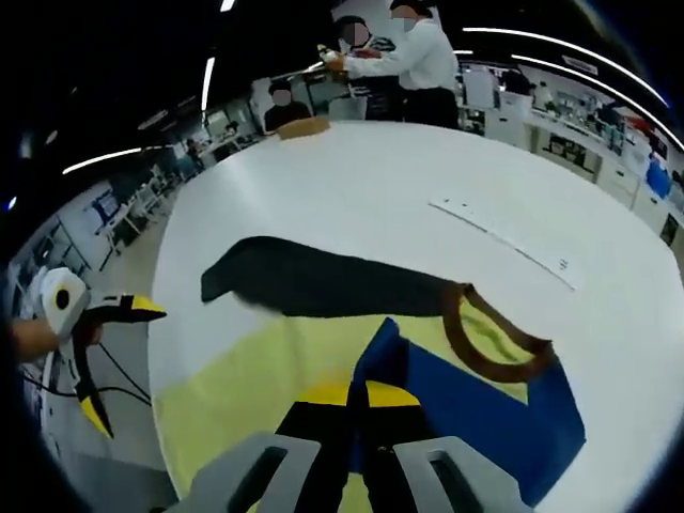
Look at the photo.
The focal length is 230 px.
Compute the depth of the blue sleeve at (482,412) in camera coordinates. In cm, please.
14.6 cm

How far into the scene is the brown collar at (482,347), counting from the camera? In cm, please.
18.5 cm

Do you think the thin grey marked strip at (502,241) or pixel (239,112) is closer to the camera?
The thin grey marked strip at (502,241)

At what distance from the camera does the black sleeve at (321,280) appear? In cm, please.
28.5 cm

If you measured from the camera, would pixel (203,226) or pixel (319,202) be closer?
Pixel (319,202)

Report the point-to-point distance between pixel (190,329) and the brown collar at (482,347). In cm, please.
38.2 cm

